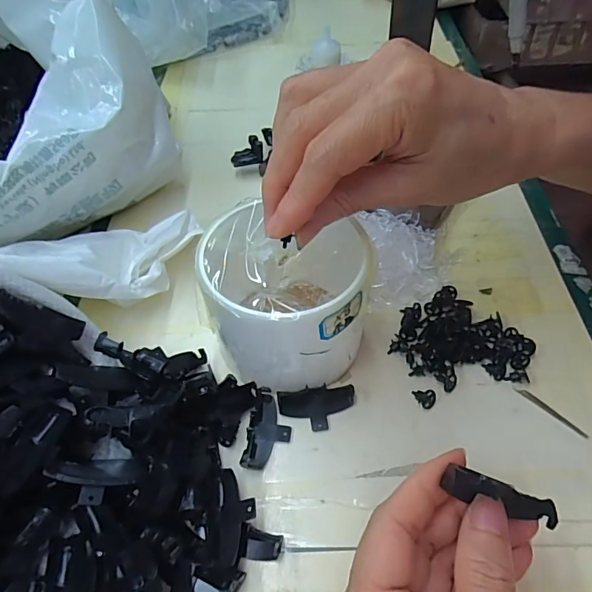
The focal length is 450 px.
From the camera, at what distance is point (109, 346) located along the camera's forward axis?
23.9cm

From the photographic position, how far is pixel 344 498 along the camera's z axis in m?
0.214

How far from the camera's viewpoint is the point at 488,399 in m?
0.242

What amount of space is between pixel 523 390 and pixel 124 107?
0.290 metres

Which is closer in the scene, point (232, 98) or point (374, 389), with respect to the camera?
point (374, 389)

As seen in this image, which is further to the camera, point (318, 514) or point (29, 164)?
point (29, 164)

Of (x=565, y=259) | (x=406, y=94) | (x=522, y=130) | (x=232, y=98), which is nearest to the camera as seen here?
(x=406, y=94)

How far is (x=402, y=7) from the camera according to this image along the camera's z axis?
0.261 metres

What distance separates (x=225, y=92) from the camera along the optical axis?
47.5 centimetres

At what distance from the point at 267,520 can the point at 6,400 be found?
0.129m

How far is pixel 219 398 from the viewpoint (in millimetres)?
239

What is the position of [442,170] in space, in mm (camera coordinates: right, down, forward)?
(59, -51, 183)

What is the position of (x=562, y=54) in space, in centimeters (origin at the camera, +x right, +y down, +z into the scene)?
(32.4, -29.4, 55.4)

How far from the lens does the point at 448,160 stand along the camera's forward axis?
0.179 m

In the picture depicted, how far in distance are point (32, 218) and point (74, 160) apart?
0.043m

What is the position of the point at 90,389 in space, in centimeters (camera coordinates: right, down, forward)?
(-10.1, 4.6, 22.1)

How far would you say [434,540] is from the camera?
171mm

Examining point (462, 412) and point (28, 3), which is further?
point (28, 3)

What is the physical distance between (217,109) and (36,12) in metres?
0.179

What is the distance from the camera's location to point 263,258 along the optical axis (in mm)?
225

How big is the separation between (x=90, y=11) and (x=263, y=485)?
28.8 cm

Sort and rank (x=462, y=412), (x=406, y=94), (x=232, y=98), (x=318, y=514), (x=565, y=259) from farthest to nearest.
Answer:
1. (x=232, y=98)
2. (x=565, y=259)
3. (x=462, y=412)
4. (x=318, y=514)
5. (x=406, y=94)

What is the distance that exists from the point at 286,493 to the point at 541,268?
224 millimetres
